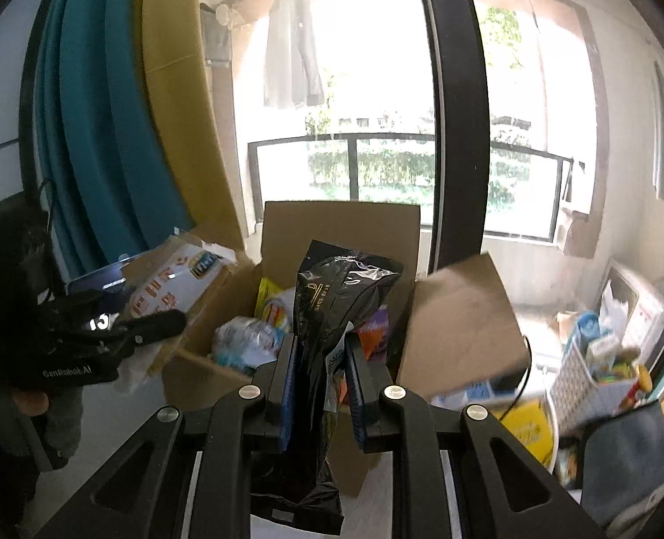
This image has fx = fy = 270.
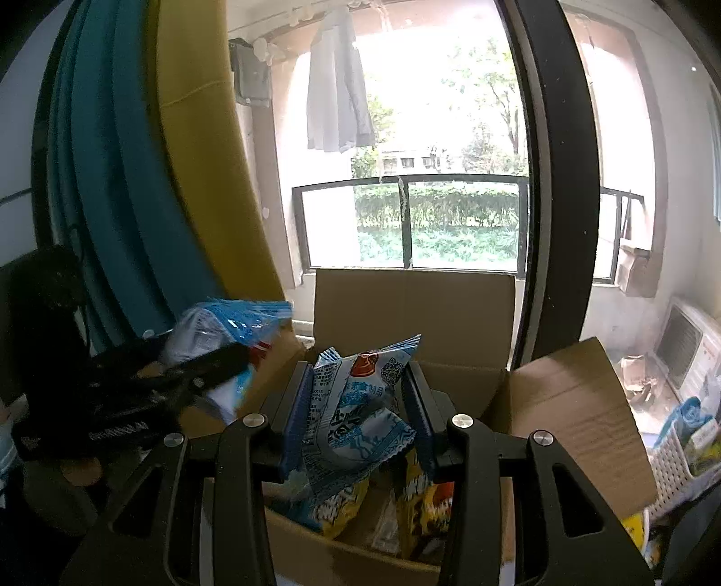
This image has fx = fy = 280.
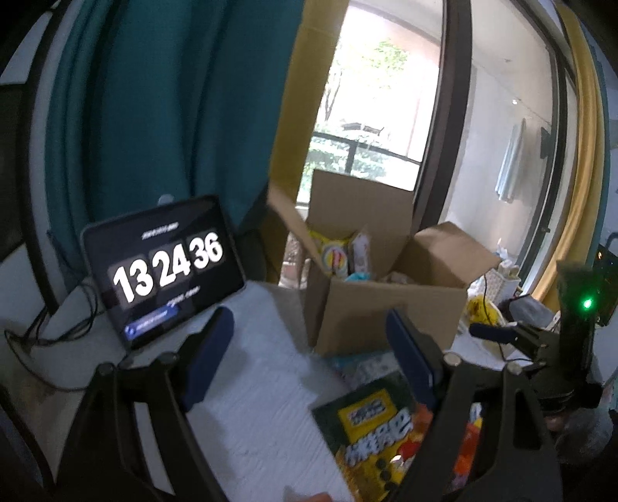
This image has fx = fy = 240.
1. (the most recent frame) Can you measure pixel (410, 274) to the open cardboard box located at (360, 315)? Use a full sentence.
Going straight from pixel (410, 274) to the open cardboard box located at (360, 315) covers 11.1 inches.
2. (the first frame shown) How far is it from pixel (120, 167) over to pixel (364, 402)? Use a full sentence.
Measured point to point, pixel (120, 167) and pixel (364, 402) are 19.3 inches apart.
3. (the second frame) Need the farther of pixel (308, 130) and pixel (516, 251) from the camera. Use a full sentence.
Between pixel (308, 130) and pixel (516, 251), the one lying at greater depth is pixel (516, 251).
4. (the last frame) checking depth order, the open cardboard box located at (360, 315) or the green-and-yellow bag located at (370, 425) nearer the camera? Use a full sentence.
Of the open cardboard box located at (360, 315) and the green-and-yellow bag located at (370, 425), nearest the camera position is the green-and-yellow bag.
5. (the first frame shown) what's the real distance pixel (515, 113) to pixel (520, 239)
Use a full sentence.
The Euclidean distance from pixel (515, 113) to pixel (520, 239) measures 34.8 inches.
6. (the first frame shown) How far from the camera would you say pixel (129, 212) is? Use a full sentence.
The depth at pixel (129, 212) is 15.0 inches.
